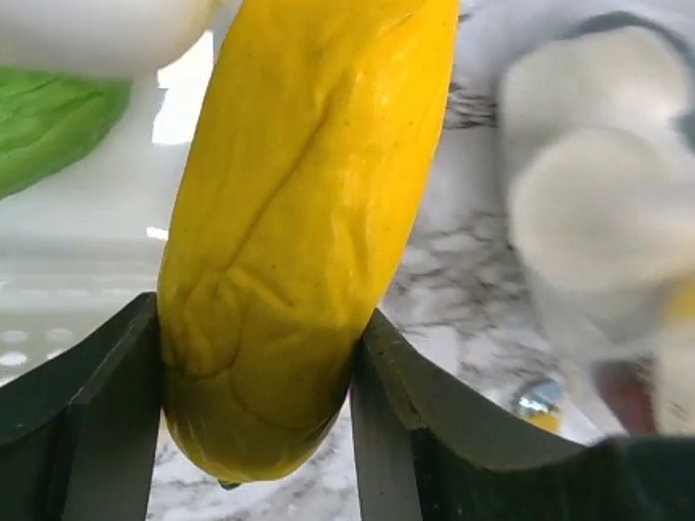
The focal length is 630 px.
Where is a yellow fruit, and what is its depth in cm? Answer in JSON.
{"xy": [317, 133], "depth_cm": 10.6}
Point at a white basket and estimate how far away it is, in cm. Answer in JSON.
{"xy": [64, 250], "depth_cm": 23.6}
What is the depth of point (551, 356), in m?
0.346
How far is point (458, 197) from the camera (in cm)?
29.6
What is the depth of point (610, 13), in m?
0.294
